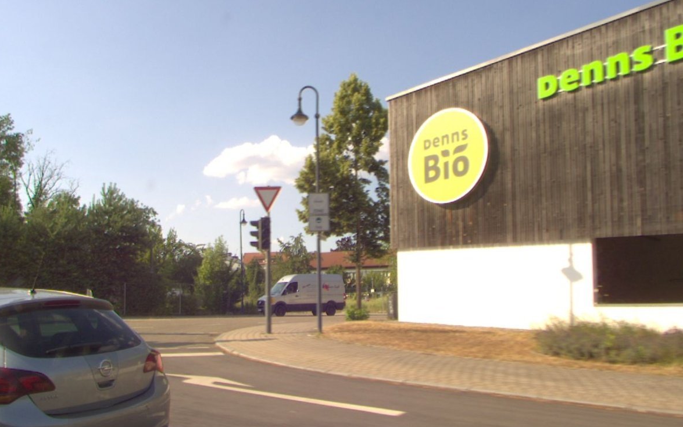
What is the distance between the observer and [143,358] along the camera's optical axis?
368cm

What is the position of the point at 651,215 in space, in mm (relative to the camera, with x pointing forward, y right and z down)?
(15664, 7882, 106)

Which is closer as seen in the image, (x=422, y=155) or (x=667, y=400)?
(x=667, y=400)

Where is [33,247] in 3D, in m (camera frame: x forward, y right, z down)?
(31.49, -17.90, 1.81)

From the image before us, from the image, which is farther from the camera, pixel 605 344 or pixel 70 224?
pixel 70 224

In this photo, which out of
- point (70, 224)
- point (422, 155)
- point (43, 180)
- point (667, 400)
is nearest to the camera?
point (667, 400)

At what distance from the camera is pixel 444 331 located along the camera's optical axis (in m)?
17.2

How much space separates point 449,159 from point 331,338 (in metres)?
8.03

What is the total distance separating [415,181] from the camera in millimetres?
20546

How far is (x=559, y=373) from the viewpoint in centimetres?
972

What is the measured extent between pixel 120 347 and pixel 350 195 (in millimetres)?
19131

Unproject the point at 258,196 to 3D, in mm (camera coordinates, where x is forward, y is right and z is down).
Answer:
(18884, -2763, -531)

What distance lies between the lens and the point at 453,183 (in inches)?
769

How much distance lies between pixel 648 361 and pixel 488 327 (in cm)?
824

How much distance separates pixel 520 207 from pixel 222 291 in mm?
23499

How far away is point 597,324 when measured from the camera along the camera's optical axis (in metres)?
13.4

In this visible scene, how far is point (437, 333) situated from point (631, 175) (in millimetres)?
6396

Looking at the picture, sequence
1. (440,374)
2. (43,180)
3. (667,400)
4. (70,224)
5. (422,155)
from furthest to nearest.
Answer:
(43,180) → (70,224) → (422,155) → (440,374) → (667,400)

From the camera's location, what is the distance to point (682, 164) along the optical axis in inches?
605

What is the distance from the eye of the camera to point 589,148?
16957 millimetres

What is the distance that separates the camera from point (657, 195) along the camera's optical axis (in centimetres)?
1563

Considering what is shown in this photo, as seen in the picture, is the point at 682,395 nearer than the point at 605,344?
Yes

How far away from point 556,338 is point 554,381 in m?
3.00
